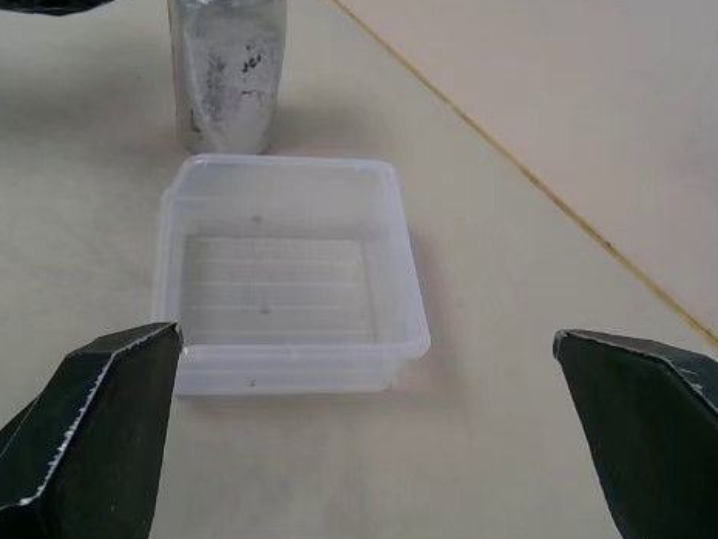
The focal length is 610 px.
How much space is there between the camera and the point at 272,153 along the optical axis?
335mm

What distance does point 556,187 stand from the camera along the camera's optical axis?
0.36 m

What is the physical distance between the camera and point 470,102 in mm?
396

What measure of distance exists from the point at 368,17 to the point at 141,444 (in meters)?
0.41

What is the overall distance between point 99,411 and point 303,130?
0.30 m

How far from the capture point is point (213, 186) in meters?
0.29

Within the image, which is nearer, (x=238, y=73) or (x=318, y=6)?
(x=238, y=73)

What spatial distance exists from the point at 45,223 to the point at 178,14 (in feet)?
0.37

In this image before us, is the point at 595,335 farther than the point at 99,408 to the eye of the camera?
Yes

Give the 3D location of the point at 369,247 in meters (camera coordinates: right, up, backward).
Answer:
(0.005, 0.011, -0.307)

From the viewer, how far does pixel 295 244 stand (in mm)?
301

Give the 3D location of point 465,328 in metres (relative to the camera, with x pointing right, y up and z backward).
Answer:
(0.049, -0.027, -0.286)

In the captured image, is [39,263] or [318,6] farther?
[318,6]

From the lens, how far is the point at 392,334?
0.27m

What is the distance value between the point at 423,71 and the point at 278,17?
148mm

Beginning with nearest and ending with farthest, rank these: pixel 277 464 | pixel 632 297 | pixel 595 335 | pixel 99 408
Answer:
pixel 99 408, pixel 595 335, pixel 277 464, pixel 632 297

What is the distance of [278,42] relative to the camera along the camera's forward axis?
11.53 inches

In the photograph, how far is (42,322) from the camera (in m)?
0.25

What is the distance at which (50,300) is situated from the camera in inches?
10.02

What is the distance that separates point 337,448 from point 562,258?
0.16 meters

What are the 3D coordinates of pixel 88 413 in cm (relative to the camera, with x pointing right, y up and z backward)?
(-2.9, -1.6, -6.4)

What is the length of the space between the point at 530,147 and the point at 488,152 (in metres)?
0.03

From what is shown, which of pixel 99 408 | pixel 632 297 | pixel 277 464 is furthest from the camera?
pixel 632 297
